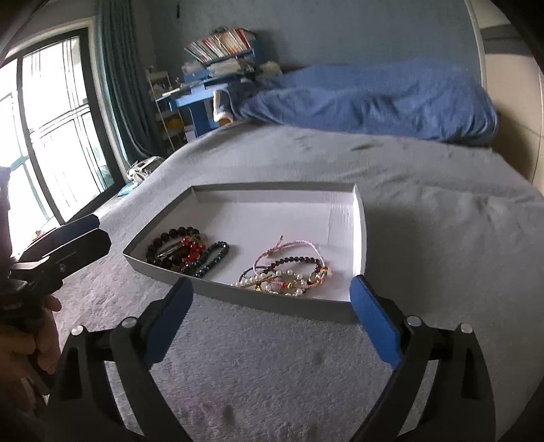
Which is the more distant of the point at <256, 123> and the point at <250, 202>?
point at <256, 123>
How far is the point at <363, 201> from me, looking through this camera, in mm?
312
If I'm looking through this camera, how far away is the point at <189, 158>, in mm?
632
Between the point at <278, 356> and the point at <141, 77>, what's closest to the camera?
point at <278, 356>
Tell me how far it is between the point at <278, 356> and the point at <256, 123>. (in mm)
988
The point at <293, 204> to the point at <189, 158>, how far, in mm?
470
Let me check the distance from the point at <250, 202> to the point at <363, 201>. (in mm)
187
